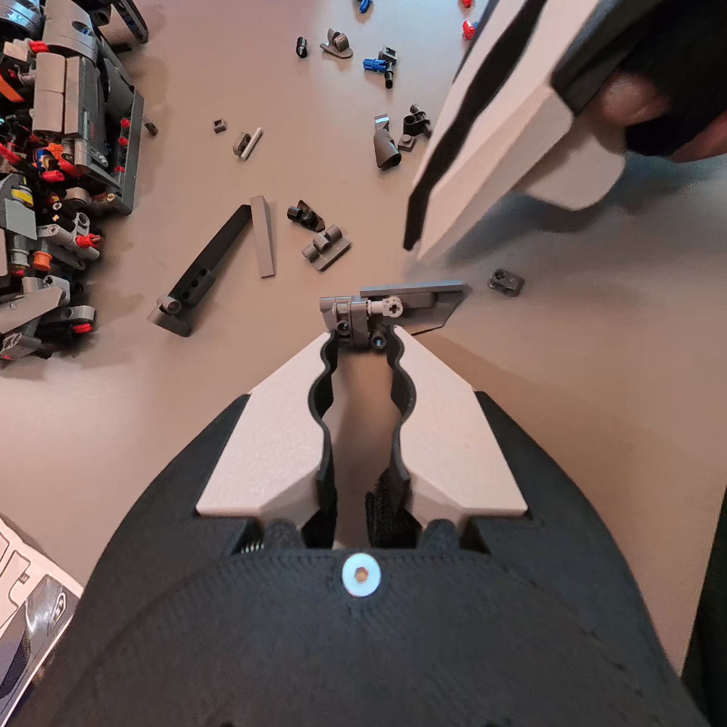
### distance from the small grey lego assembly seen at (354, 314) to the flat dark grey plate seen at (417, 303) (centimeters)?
About 3.1 centimetres.

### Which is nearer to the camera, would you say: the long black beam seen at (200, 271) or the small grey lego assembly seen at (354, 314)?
The small grey lego assembly.

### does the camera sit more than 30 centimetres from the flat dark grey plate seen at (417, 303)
Nope.

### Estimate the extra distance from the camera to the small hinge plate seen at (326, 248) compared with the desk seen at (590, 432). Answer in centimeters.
About 3.7 centimetres.

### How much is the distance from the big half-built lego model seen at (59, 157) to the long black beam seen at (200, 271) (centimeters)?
About 12.2 centimetres.

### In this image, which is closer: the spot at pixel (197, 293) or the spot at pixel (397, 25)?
The spot at pixel (197, 293).

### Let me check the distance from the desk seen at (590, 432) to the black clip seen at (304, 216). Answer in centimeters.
About 17.8 centimetres.

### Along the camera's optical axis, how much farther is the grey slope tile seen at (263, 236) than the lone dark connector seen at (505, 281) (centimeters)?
About 2.8 centimetres.

